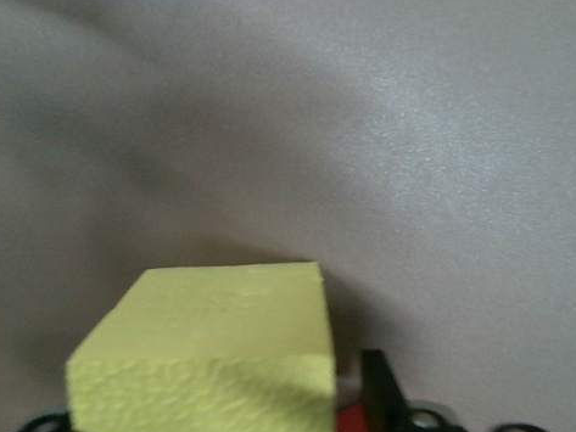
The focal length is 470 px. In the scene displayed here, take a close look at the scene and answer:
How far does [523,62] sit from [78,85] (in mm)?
140

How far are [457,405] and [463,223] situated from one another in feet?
0.215

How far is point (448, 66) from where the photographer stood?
0.145m

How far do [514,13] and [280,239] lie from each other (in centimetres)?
10.1

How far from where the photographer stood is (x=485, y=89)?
5.74 inches

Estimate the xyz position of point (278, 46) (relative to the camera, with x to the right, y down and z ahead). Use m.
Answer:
(-0.003, -0.053, 0.144)

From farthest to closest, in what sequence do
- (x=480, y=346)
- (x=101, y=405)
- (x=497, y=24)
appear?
(x=480, y=346) → (x=497, y=24) → (x=101, y=405)

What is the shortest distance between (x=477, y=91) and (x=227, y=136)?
0.263 feet

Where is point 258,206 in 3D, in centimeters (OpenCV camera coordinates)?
(-1.0, -0.3, 15.4)

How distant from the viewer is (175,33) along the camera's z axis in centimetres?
14.3

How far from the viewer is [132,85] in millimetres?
147

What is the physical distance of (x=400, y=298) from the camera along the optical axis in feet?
0.526

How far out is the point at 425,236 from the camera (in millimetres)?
156

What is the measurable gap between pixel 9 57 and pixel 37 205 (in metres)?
0.048

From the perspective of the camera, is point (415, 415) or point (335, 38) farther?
point (335, 38)

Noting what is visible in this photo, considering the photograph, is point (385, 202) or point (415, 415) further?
point (385, 202)

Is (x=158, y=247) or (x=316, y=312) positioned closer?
(x=316, y=312)

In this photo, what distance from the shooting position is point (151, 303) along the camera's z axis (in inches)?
5.07

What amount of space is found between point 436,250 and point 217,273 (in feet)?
0.237

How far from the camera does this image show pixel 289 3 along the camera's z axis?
0.141 metres

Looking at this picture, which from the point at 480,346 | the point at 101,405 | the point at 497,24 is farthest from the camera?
the point at 480,346

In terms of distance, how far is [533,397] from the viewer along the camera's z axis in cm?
16.7

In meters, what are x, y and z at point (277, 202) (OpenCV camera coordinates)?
(-0.004, -0.004, 0.154)
